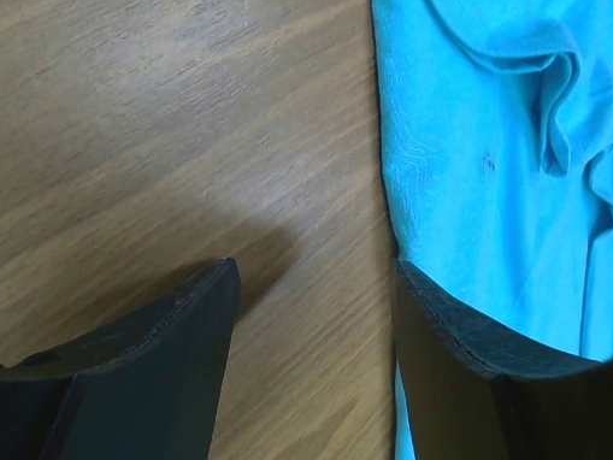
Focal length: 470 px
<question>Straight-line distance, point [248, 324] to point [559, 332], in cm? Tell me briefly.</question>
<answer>The estimated distance from point [559, 332] to point [248, 324] is 20.4 cm.</answer>
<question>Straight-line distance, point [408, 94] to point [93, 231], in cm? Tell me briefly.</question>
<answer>The estimated distance from point [93, 231] to point [408, 94] is 11.8 cm.</answer>
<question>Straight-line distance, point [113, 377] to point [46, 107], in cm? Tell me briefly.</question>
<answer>The estimated distance from point [46, 107] to point [113, 377] is 8.2 cm.</answer>
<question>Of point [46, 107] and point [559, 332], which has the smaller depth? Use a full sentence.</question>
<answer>The nearer to the camera, of point [46, 107] and point [559, 332], is point [46, 107].</answer>
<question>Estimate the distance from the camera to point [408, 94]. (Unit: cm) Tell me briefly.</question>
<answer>The z-distance from the camera to point [408, 94] is 17.5 cm.</answer>
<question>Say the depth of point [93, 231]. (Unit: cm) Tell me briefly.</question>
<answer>The camera's distance to point [93, 231] comes out to 13.2 cm.</answer>
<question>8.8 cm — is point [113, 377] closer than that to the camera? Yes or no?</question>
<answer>yes</answer>
